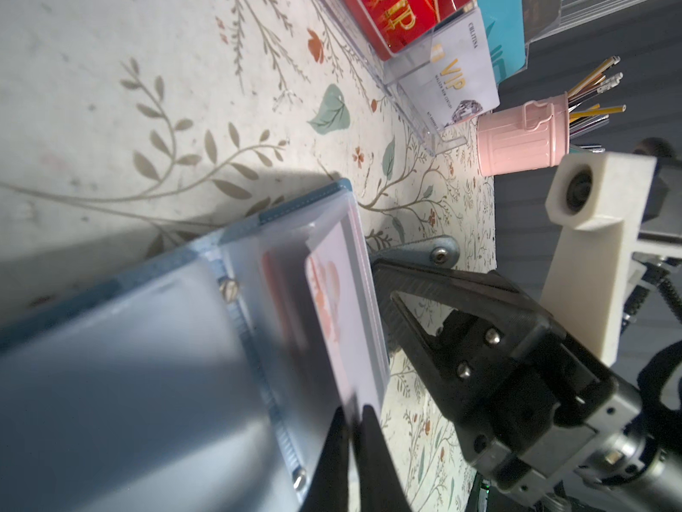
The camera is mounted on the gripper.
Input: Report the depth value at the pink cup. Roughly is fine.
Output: 40 centimeters
